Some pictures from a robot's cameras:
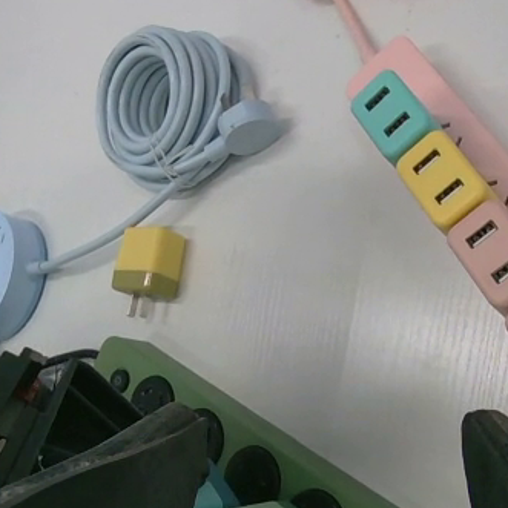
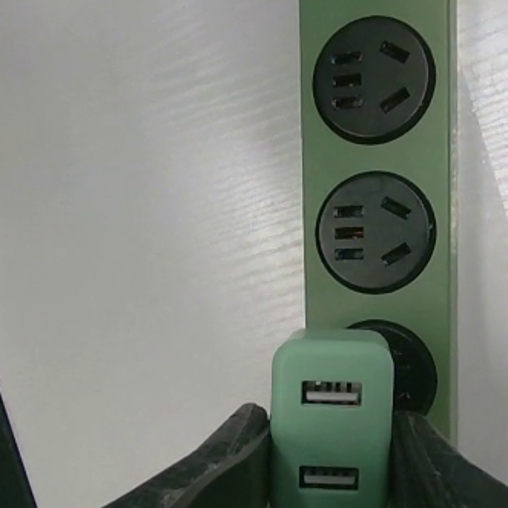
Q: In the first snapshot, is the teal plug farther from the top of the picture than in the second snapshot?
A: no
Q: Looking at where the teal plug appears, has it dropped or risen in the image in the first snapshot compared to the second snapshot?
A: risen
